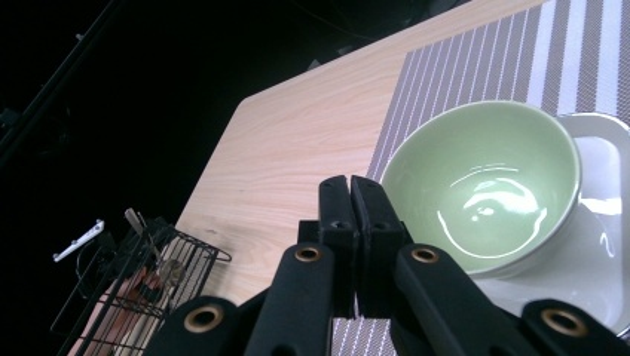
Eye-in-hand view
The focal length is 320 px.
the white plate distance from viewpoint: 191 mm.
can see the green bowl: Yes.
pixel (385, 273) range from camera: 79 mm.
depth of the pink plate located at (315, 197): No pink plate in this image.
